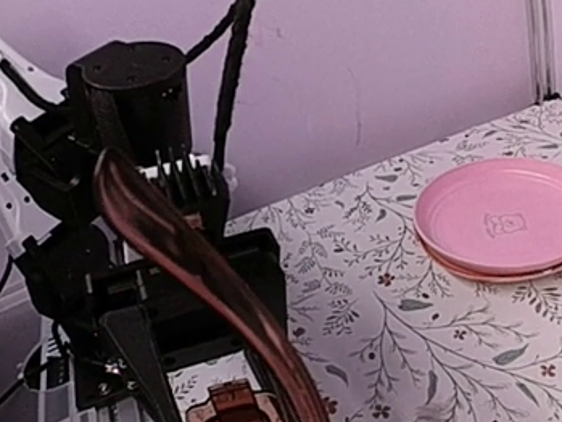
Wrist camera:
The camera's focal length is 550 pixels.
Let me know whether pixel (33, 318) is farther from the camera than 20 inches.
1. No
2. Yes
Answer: 2
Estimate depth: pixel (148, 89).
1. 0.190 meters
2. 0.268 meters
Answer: 2
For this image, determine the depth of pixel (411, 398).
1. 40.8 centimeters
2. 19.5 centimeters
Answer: 1
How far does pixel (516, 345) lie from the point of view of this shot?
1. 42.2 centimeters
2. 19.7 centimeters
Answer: 1
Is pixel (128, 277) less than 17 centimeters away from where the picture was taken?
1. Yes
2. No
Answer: 2
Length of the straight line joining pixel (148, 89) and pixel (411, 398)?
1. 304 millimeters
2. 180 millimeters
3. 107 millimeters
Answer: 1
